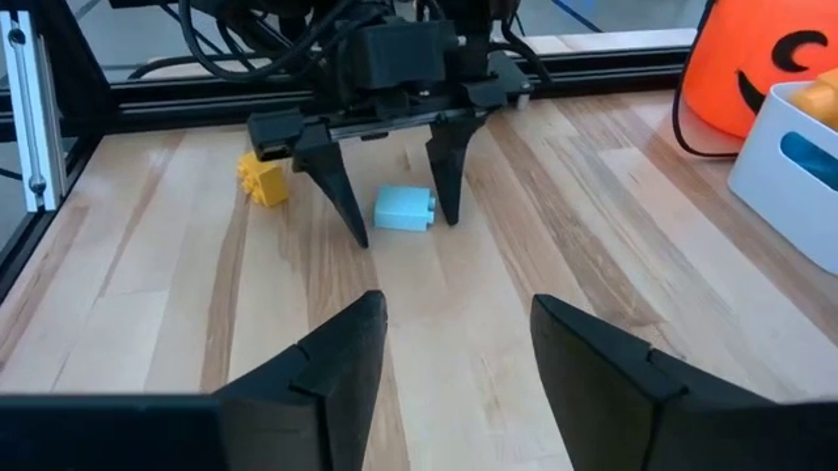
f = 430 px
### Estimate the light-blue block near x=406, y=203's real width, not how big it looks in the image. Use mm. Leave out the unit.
43

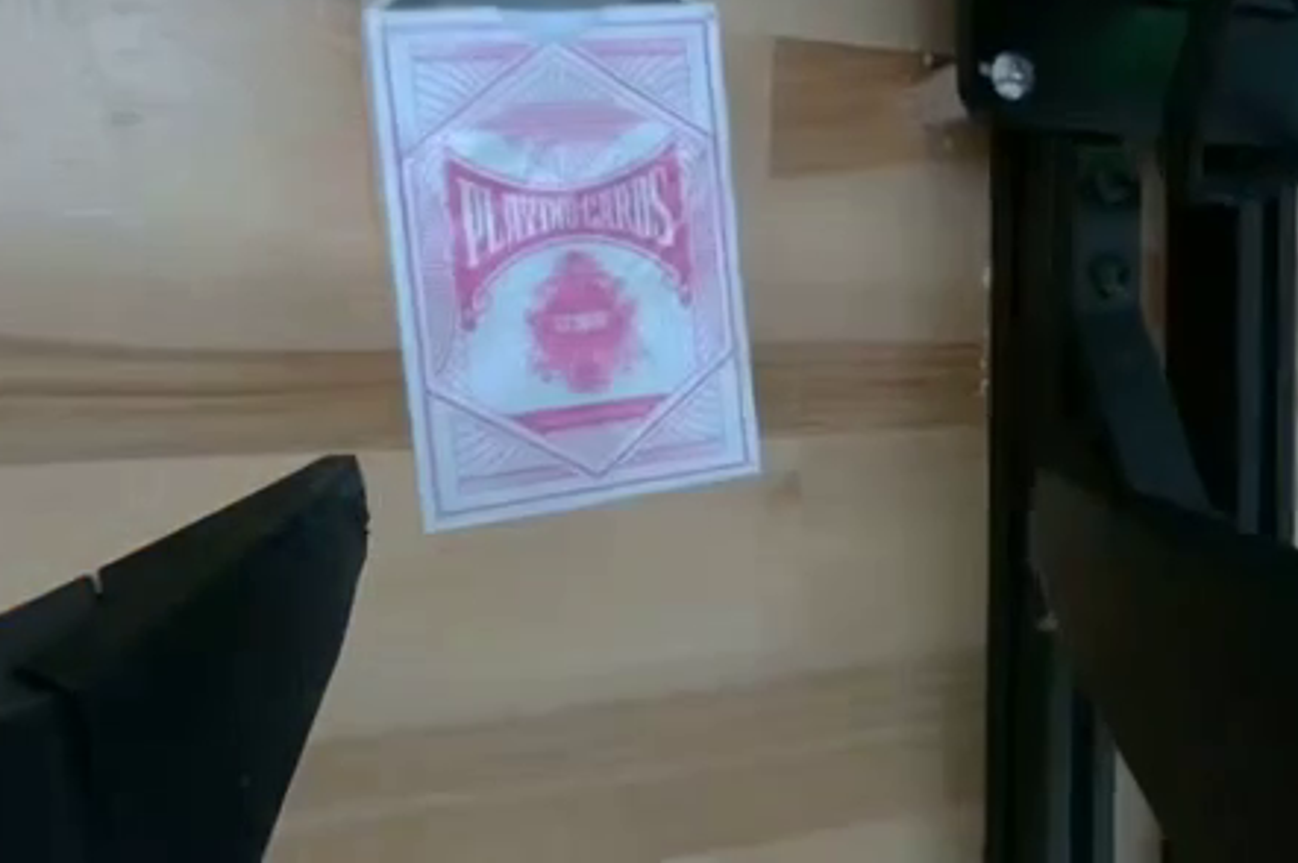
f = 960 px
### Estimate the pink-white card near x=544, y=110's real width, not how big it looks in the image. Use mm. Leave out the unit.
70

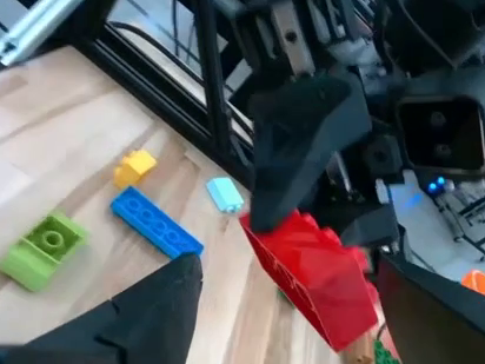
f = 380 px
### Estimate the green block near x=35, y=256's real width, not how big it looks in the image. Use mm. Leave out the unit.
31

